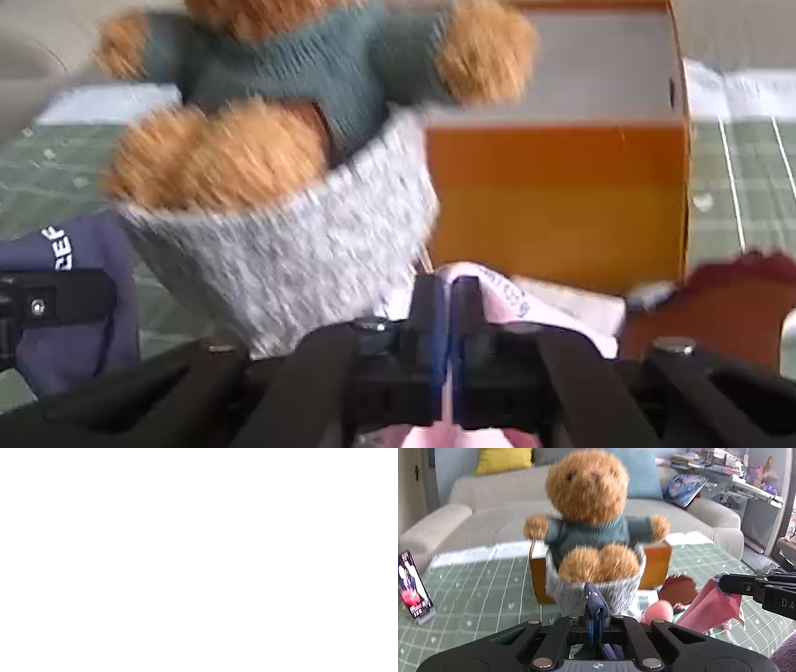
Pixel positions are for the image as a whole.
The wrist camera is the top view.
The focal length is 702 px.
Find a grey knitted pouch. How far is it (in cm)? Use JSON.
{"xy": [291, 255], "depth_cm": 25.1}
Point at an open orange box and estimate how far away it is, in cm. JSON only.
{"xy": [572, 189], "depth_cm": 36.2}
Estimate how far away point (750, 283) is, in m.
0.343
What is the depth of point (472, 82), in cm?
26.4
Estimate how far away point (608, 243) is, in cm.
37.4
